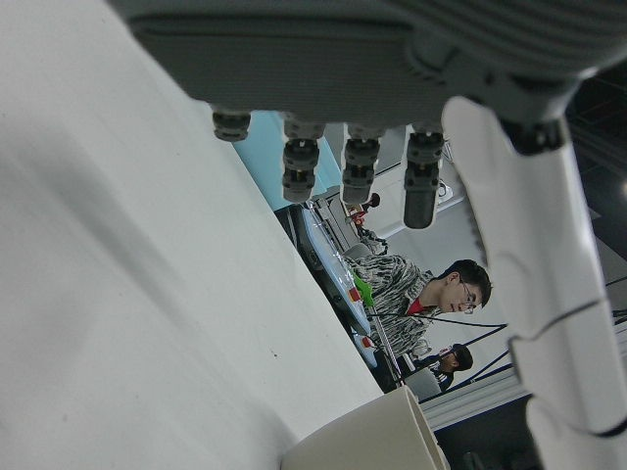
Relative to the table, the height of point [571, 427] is 15.8 cm.
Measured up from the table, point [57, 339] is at 0.0 cm.
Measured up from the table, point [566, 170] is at 17.2 cm.
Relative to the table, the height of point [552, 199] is 16.8 cm.
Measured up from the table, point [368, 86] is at 14.9 cm.
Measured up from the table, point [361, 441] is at 6.9 cm.
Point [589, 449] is 15.9 cm above the table.
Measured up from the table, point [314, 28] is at 14.4 cm.
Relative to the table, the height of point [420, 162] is 16.6 cm.
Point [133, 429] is 0.0 cm above the table.
